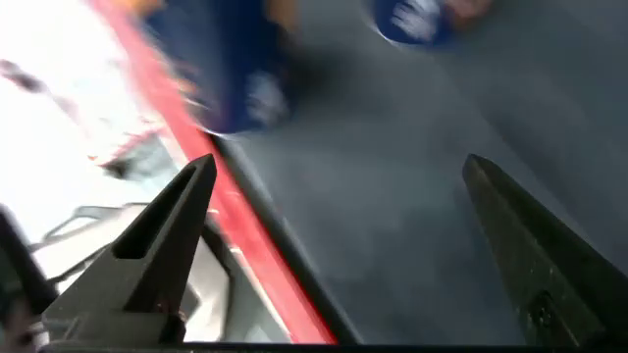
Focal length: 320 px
- What depth does the camera see point 275,97 at?
Options: 164 mm | 503 mm | 881 mm | 287 mm
- 164 mm
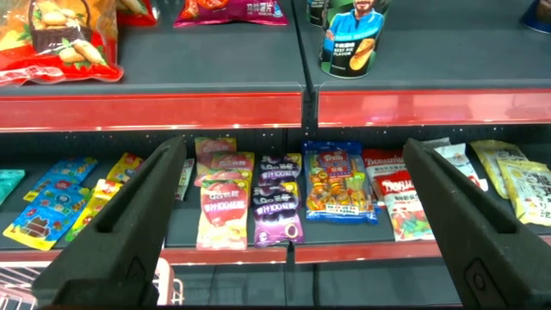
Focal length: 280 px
- What depth does the camera see point 38,244 at?
Options: 684 mm | 1070 mm
- 684 mm
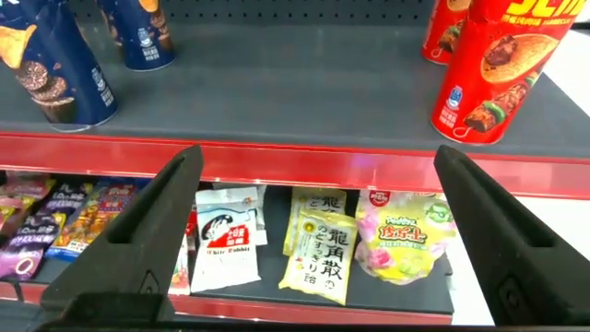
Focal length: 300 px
- What depth does the camera see point 18,96 at?
Options: 1217 mm | 365 mm | 2221 mm | 667 mm
- 365 mm
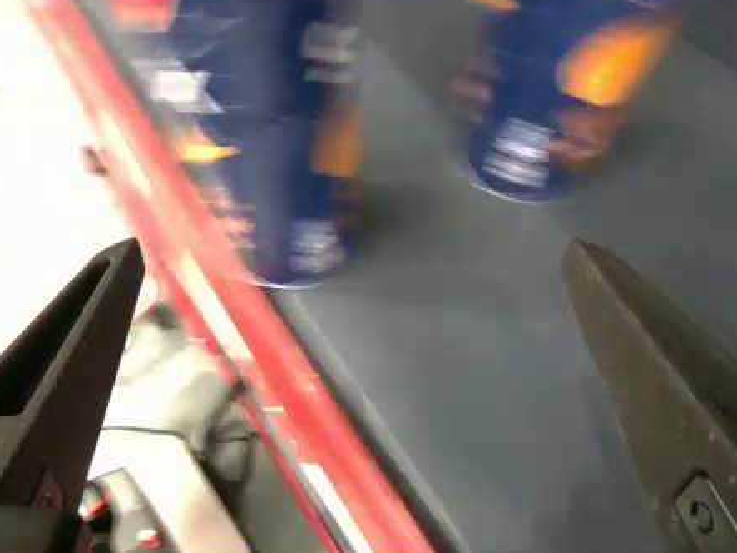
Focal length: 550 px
- What depth does the camera see point 453,274 at?
Options: 151 mm | 86 mm | 49 mm | 264 mm
- 264 mm
